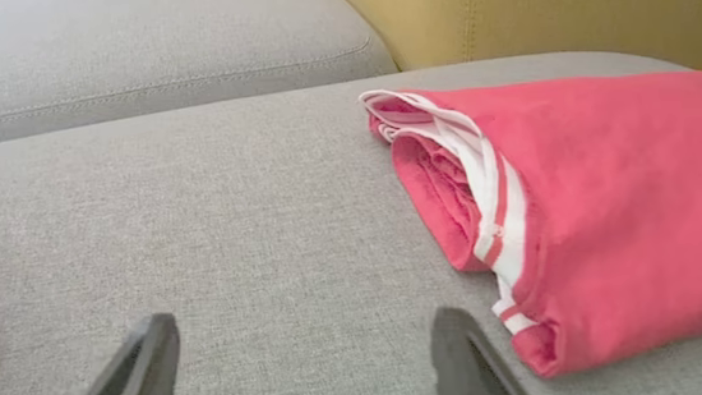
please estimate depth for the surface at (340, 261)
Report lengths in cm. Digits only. 25.6
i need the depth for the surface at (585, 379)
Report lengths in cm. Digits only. 20.2
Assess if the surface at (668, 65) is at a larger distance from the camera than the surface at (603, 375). yes
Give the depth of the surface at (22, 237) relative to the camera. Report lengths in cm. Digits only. 28.1
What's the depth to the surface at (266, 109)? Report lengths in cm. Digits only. 42.4
